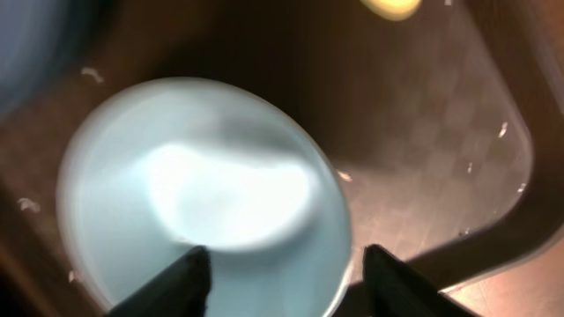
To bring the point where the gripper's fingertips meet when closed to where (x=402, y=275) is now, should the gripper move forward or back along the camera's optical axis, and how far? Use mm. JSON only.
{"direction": "back", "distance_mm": 25}

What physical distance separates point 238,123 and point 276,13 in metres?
0.06

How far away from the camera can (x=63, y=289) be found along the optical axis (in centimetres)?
19.5

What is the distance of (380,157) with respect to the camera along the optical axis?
0.474 ft

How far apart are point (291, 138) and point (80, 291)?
18.2cm

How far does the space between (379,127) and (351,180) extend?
0.03 metres

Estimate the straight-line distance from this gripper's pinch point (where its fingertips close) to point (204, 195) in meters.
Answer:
0.07

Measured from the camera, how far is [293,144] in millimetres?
138

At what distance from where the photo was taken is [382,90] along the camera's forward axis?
0.450ft

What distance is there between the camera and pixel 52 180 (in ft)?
0.58

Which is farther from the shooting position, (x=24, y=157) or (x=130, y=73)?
(x=24, y=157)

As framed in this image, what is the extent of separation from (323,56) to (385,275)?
0.10m

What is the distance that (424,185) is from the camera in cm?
14.4

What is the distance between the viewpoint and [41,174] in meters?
0.18

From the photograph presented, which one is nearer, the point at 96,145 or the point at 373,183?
the point at 96,145

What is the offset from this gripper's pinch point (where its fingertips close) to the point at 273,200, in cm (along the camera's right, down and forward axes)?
(-0.4, -1.2, 5.2)

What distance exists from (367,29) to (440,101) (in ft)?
0.16

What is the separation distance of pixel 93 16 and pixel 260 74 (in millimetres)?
96

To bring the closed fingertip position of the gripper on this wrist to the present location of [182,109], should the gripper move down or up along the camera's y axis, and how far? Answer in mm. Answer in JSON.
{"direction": "up", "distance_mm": 56}

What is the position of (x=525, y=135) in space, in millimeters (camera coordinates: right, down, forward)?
(110, -11, 129)

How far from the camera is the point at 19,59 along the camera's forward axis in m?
0.16

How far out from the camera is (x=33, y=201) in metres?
0.18

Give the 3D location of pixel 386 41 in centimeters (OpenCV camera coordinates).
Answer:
(4.8, -5.4, 13.2)

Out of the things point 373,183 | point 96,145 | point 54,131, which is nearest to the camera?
point 96,145

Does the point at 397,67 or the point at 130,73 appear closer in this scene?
the point at 397,67

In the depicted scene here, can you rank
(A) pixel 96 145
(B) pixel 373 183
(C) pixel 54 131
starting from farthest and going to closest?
1. (C) pixel 54 131
2. (B) pixel 373 183
3. (A) pixel 96 145

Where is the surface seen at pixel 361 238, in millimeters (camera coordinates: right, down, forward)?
(42, 43, 155)
